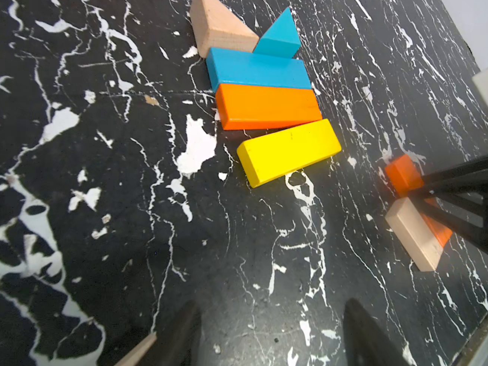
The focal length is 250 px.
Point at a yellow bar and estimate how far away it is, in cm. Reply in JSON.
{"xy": [272, 155], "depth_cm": 18.3}
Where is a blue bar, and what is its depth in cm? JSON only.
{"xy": [234, 67], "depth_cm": 19.3}
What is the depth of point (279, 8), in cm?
26.9
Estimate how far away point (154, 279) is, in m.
0.136
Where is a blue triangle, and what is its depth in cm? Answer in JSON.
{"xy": [280, 43], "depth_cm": 20.7}
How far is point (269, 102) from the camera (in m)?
0.199
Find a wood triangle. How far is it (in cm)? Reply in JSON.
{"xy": [219, 29], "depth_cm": 17.9}
